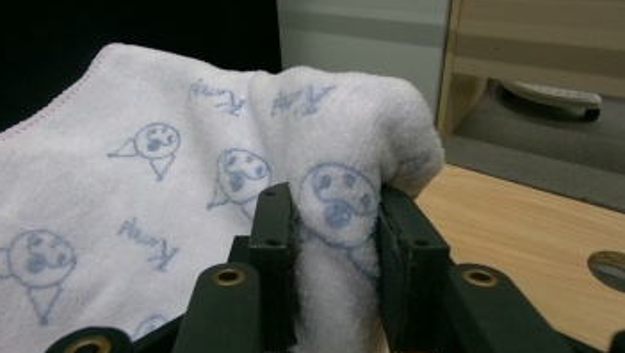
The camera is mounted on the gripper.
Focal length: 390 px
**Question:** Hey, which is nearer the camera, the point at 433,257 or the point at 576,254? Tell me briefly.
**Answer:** The nearer one is the point at 433,257.

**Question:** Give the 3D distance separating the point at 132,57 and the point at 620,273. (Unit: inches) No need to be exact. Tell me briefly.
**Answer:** Somewhere around 16 inches.

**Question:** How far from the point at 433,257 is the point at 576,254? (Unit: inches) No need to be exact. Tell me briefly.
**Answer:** About 15 inches apart.

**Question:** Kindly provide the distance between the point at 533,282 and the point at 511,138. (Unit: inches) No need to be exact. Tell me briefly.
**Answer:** My estimate is 54 inches.

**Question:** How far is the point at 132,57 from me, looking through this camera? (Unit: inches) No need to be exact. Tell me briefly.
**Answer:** It's 7 inches away.

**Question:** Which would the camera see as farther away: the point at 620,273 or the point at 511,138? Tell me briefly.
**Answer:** It's the point at 511,138.

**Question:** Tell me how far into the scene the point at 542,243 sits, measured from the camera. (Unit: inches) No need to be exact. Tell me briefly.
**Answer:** Its depth is about 15 inches.

